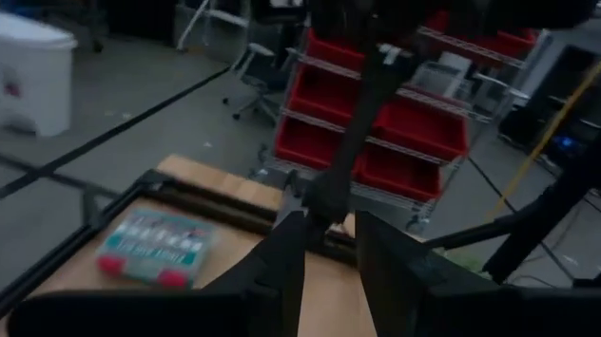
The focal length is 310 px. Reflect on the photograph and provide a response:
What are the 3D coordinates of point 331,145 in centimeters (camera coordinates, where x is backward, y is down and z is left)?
(-205.7, -15.2, -20.5)

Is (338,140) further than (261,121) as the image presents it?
No

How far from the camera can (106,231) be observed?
1.698 ft

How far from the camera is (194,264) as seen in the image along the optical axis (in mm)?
468

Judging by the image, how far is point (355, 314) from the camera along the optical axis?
0.534 m

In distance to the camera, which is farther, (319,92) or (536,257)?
(536,257)

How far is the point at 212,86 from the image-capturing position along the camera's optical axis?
12.233ft

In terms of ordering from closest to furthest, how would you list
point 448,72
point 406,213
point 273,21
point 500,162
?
point 273,21, point 448,72, point 406,213, point 500,162

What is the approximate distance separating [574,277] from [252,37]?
3.384 m

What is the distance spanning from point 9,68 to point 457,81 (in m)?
2.756

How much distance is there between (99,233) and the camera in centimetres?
51.1

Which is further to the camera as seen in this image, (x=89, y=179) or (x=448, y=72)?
(x=448, y=72)

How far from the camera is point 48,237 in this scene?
137.2cm

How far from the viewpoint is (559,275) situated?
2307 mm

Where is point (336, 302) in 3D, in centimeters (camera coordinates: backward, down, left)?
(-54.6, 24.0, -6.4)

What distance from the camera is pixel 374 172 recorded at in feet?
6.732

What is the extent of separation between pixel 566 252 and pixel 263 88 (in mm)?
3129

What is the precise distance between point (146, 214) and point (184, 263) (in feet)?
0.412

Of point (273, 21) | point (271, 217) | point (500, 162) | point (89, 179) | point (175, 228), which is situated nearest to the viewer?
point (273, 21)

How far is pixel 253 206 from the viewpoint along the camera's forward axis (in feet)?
2.211

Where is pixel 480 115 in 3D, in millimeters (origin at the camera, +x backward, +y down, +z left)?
(-1825, -318, -1077)

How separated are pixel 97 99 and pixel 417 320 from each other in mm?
3162

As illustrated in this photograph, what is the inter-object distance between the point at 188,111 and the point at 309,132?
4.788ft
